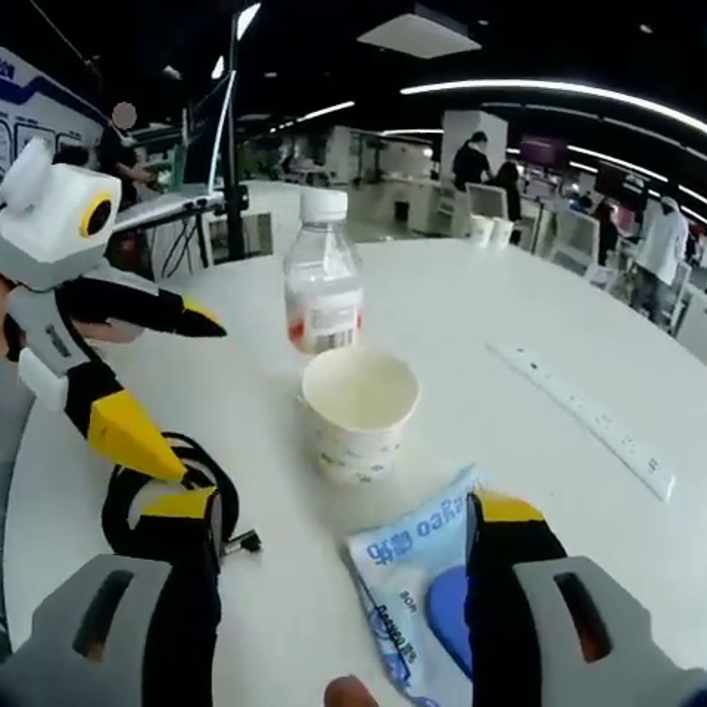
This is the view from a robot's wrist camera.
In a camera coordinate system whose z axis points into the scene, would the paper cup located at x=360, y=391 sit at a higher z than the long white power strip located at x=569, y=401?
no
If the gripper traveled in a straight line from the camera to each object, which trip would be longer, the long white power strip located at x=569, y=401 or the paper cup located at x=360, y=391?
the long white power strip
A vertical partition drawn in the image halfway between the paper cup located at x=360, y=391 and the long white power strip located at x=569, y=401 splits the picture in two. Which part holds the long white power strip located at x=569, y=401: right or left?
right
Suppose a robot must pull the long white power strip located at x=569, y=401, not push it, so it lines up with the image centre. Which side of the long white power strip located at x=569, y=401 should the gripper hold, right or left?
left
